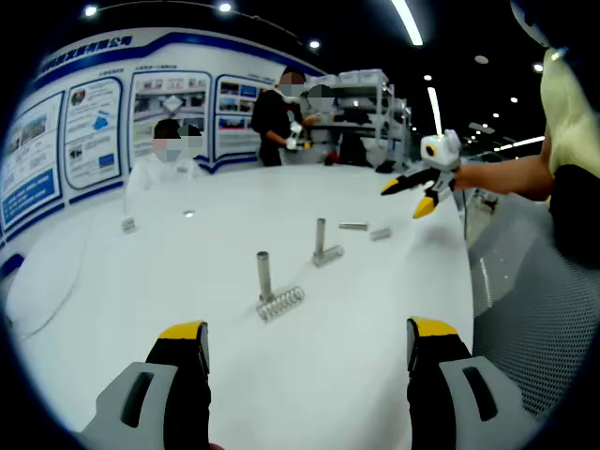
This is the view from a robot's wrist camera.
Query: Could you estimate how far the point at column 208, row 184 is from the camera? Report lengths in cm. A rough figure will do.
Result: 79 cm.
Query: What's the camera depth reading for the point at column 148, row 308? Report lengths in cm. A rough figure will do.
Result: 16 cm.
Query: In this image, is the point at column 359, row 253 over 20 cm away from the camera? True or false?
Result: True.
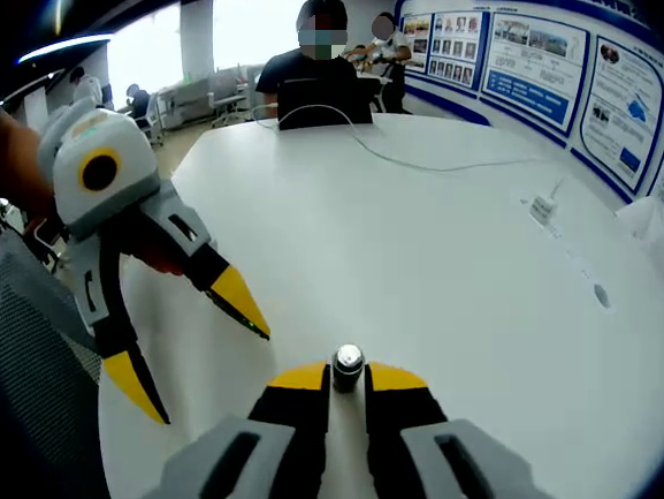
Query: Could you estimate how far the point at column 308, row 236 is from the camera? Report lengths in cm. A rough figure will do.
Result: 25 cm.
Query: What's the camera depth reading for the point at column 216, row 307? Report lengths in cm. A rough figure will do.
Result: 19 cm.
Query: In this image, is the point at column 160, row 184 over 10 cm away from the camera? True or false?
Result: True.
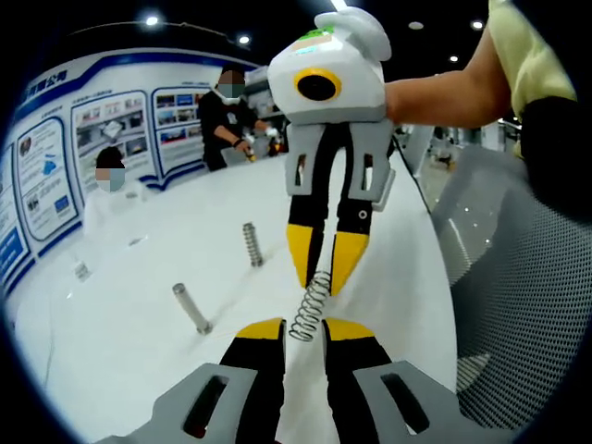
Query: Could you estimate how far the point at column 224, row 245 is from the camera? Report lengths in cm. A rough figure will do.
Result: 31 cm.
Query: What's the camera depth reading for the point at column 190, row 167? Report lengths in cm. A rough figure will do.
Result: 215 cm.
Query: In this image, is the point at column 398, row 305 over 10 cm away from the camera? True or false?
Result: True.
